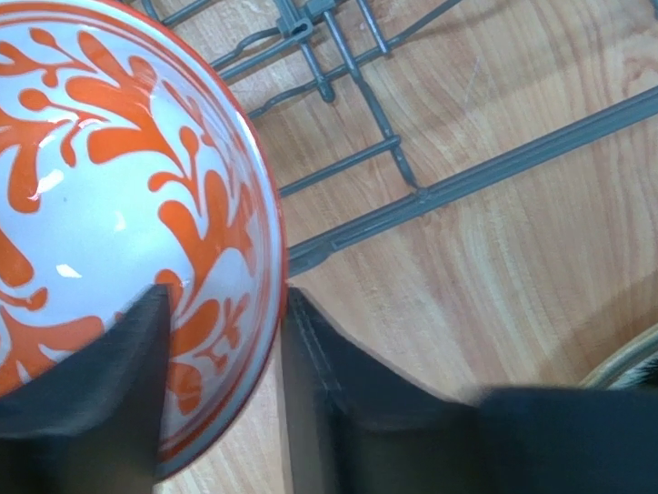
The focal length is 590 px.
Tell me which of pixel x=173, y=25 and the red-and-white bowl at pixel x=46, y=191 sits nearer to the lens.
the red-and-white bowl at pixel x=46, y=191

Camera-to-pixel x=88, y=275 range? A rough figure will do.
roughly 16 centimeters

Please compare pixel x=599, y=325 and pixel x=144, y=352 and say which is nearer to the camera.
pixel x=144, y=352

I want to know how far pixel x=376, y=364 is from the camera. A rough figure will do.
roughly 10 centimeters

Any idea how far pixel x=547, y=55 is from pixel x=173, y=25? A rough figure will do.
roughly 17 centimeters

